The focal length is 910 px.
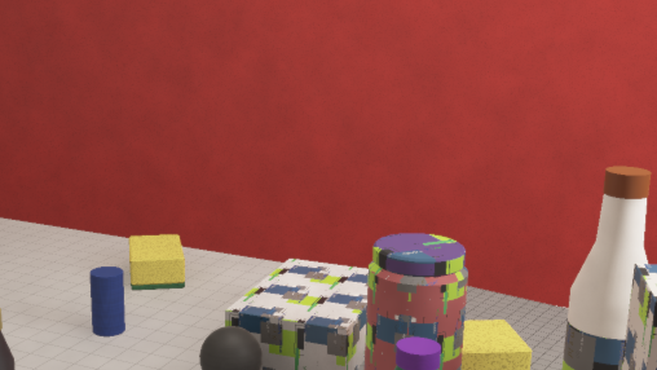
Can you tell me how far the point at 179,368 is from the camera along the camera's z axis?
85.0 cm

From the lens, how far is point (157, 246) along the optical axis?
43.00 inches

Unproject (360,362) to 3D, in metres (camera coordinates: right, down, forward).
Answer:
(0.030, 0.170, 0.865)

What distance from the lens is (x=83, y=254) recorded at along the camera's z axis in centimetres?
117.6

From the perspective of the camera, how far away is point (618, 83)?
3.911 ft

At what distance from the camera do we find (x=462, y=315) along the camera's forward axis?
0.736m

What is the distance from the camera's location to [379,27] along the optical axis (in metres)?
1.292

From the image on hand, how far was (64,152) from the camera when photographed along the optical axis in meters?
1.545

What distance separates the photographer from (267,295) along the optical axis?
34.81 inches

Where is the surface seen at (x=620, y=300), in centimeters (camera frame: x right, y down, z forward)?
(20.5, 8.2, 65.4)
